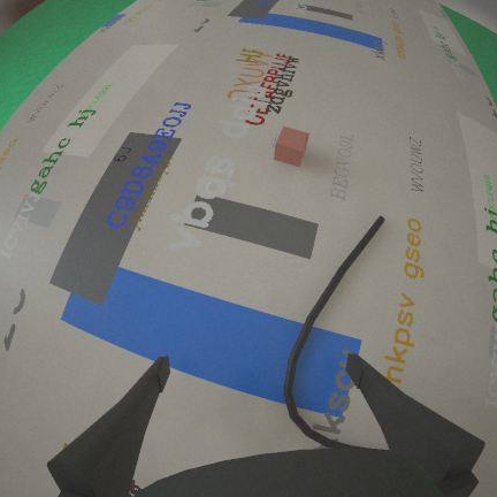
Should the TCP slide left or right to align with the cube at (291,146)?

right

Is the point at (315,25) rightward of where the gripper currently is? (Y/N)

Y

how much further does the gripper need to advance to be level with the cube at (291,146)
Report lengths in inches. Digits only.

2.7

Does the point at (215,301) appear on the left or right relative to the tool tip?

left

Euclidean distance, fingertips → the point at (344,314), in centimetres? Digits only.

6.3

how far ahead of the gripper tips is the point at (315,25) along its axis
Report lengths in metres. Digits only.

0.214

